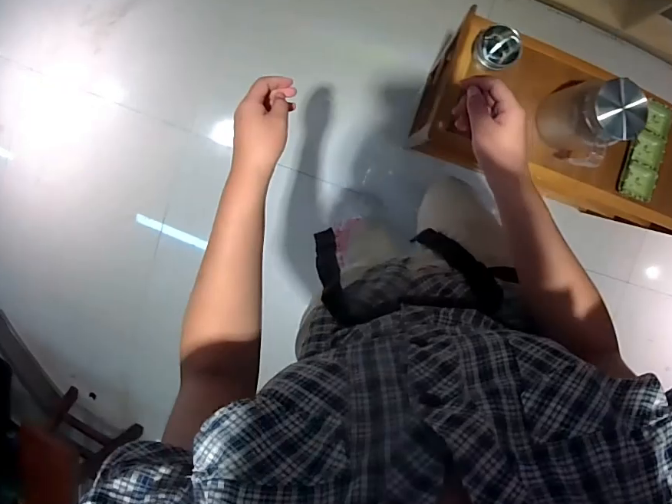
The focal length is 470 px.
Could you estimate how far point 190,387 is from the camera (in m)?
0.41

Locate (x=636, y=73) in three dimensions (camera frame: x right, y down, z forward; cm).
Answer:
(107.4, -59.8, 134.1)

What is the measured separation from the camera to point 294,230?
1.47 m

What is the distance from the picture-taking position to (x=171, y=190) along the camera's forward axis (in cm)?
155.8

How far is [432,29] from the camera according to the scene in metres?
1.33

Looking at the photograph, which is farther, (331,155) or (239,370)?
(331,155)

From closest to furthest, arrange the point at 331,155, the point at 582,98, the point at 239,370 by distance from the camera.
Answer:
the point at 239,370
the point at 582,98
the point at 331,155

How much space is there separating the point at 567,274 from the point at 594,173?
1.574 ft

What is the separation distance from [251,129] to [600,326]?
16.19 inches

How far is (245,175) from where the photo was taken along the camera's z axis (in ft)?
1.55

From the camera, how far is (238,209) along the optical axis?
0.47m

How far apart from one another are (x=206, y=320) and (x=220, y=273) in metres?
0.05

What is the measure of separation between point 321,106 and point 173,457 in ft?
4.29

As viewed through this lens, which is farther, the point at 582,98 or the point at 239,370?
the point at 582,98

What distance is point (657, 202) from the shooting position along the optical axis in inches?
33.01

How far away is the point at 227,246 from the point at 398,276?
0.19m

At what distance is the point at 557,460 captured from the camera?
0.21 m

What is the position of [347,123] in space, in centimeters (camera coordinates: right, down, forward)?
(3.4, -39.3, 140.3)

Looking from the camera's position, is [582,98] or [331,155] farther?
[331,155]

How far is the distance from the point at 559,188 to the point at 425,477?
0.75m

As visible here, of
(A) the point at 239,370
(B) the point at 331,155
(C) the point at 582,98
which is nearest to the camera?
(A) the point at 239,370

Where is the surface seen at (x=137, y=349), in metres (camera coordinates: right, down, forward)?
(-0.764, 0.401, 1.683)

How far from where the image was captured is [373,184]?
1453mm
